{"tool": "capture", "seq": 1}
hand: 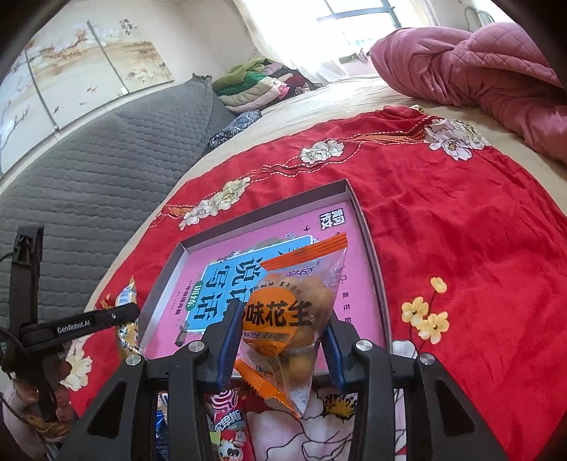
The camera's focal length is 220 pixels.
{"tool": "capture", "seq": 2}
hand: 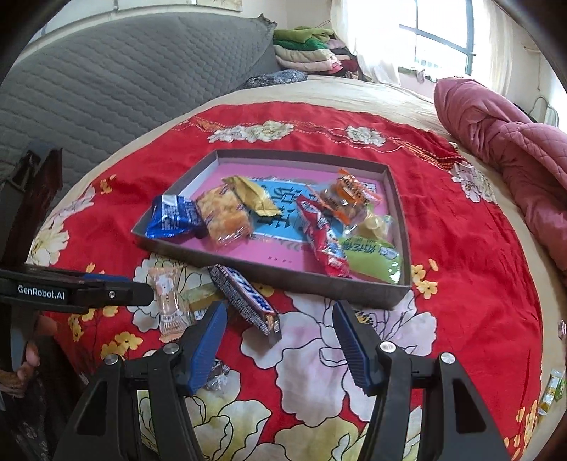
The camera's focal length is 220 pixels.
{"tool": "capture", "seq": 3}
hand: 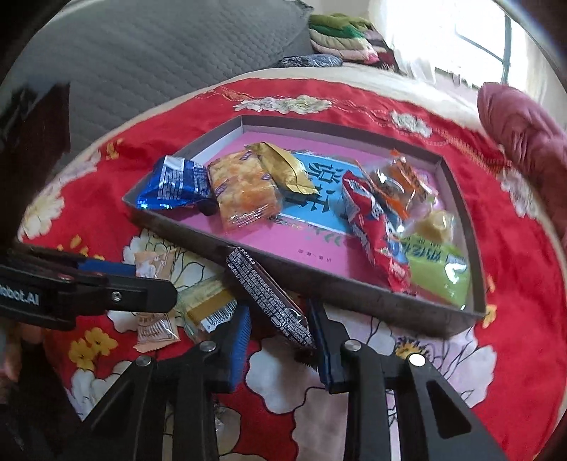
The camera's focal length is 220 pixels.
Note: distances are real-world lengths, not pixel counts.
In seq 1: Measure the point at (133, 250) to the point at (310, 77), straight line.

242.7 cm

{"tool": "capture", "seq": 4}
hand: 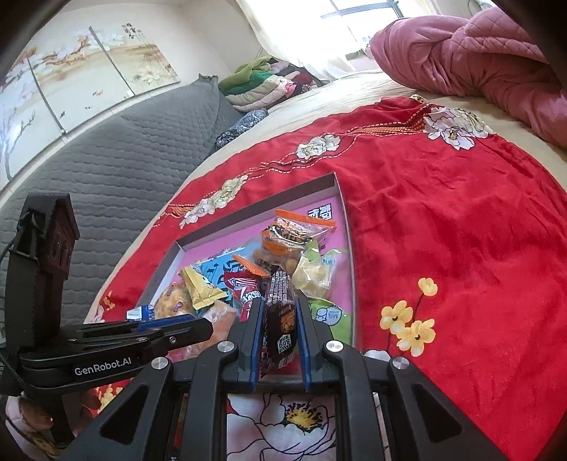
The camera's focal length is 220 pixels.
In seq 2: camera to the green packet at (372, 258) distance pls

19.2 cm

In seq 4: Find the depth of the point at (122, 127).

73.2 cm

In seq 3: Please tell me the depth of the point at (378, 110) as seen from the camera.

35.2 cm

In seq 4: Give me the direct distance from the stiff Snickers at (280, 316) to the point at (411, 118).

37.7 cm

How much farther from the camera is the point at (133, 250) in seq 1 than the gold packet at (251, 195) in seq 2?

27.7 cm

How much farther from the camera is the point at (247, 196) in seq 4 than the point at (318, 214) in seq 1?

10.1 cm

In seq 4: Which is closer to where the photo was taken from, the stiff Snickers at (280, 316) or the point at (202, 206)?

The stiff Snickers at (280, 316)

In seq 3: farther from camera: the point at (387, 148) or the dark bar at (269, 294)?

The point at (387, 148)

